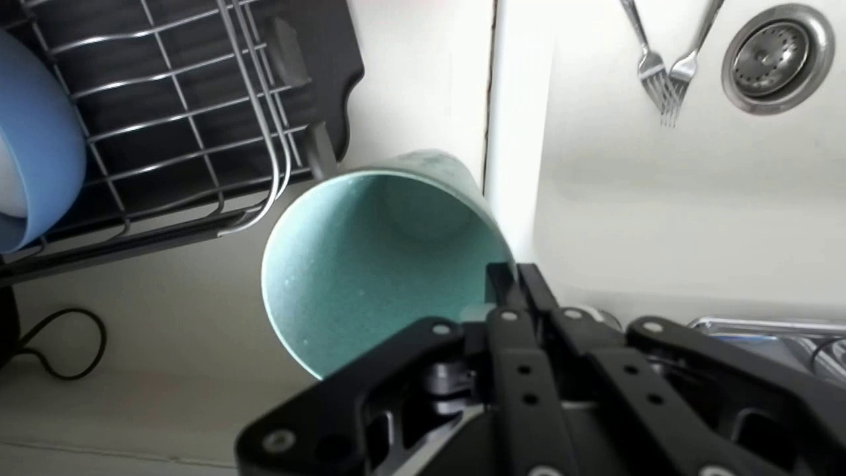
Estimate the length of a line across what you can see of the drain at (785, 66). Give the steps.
Actual size ~ 11.2 cm
Opposite edges: (744, 25), (812, 93)
Apparent size = sqrt((812 - 744)**2 + (93 - 25)**2) = 96 px
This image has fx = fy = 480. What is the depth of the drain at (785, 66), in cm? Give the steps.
Depth = focal length * actual size / apparent size = 480 * 11.2 / 96 = 56.0 cm
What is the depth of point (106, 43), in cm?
36.2
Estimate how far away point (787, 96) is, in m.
0.548
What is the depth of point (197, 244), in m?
0.462
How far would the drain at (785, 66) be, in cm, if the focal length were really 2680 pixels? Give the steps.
Depth = focal length * actual size / apparent size = 2680 * 11.2 / 96 = 312.7 cm
